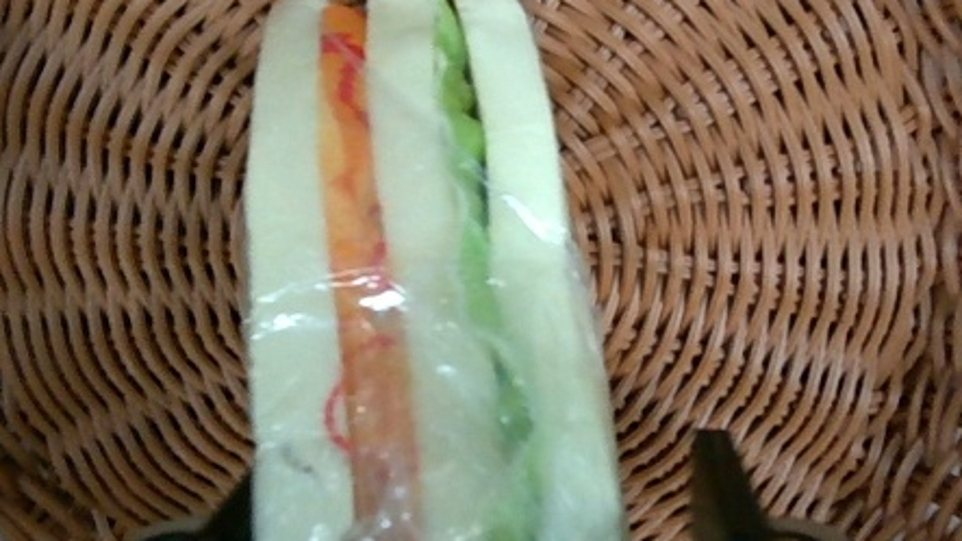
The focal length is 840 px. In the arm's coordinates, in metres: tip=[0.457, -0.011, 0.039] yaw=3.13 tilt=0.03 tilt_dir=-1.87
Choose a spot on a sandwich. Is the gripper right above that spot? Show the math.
Sandwich: pixel (465, 511)
Spot straight below the gripper: (512, 461)
Error right in the image ~ -0.002 m
Error up in the image ~ 0.018 m, after correcting for the viewing angle (in raw pixels, the point is below the landing spot)
Image right, in the arm's axes = (cos(yaw), sin(yaw)) = (cos(3.13), sin(3.13)) = (-1.000, 0.012)
Image up, in the arm's axes = (-sin(yaw), cos(yaw)) = (-0.012, -1.000)
Move = error right * image right + error up * image up = -0.002 * (-1.000, 0.012) + 0.018 * (-0.012, -1.000) = (0.002, -0.018) m
Goal = tip + move = (0.457, -0.011) + (0.002, -0.018) = (0.459, -0.029) m
Length of the move = sqrt(0.002**2 + (-0.018)**2) = 0.018 m
Lined up (within 0.02 m)? 0.018 < 0.02, so yes
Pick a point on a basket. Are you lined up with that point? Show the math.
Basket: pixel (852, 94)
Spot straight below the gripper: (512, 461)
Error right in the image ~ 0.072 m
Error up in the image ~ 0.070 m
Image right, in the arm's axes = (cos(yaw), sin(yaw)) = (cos(3.13), sin(3.13)) = (-1.000, 0.012)
Image up, in the arm's axes = (-sin(yaw), cos(yaw)) = (-0.012, -1.000)
Move = error right * image right + error up * image up = 0.072 * (-1.000, 0.012) + 0.070 * (-0.012, -1.000) = (-0.073, -0.069) m
Goal = tip + move = (0.457, -0.011) + (-0.073, -0.069) = (0.384, -0.080) m
Length of the move = sqrt((-0.073)**2 + (-0.069)**2) = 0.100 m
Lined up (within 0.02 m)? 0.100 >= 0.02, so no
